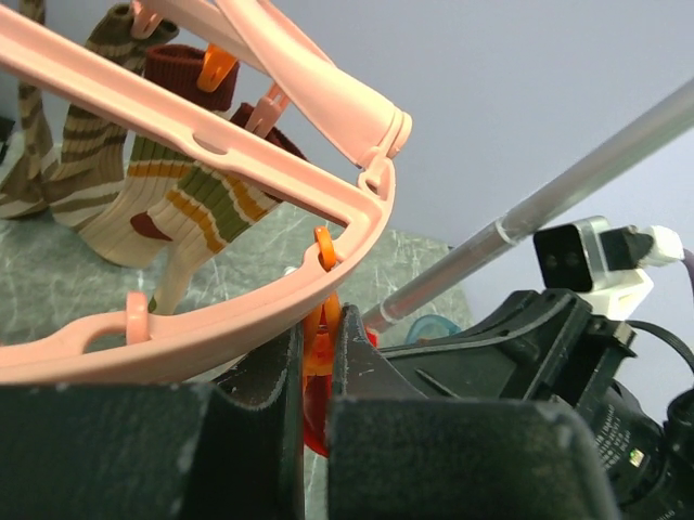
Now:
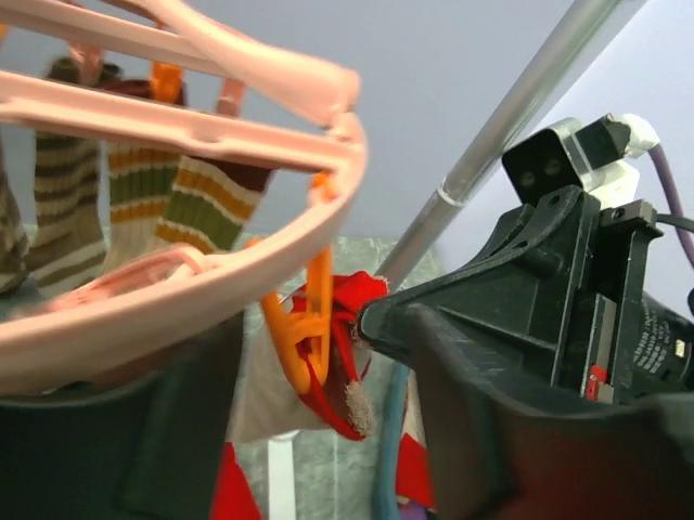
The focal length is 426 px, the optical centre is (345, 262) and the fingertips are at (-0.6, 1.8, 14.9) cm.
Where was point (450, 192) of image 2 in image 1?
[508, 229]
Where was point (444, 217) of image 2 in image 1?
[494, 250]
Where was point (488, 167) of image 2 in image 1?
[554, 215]
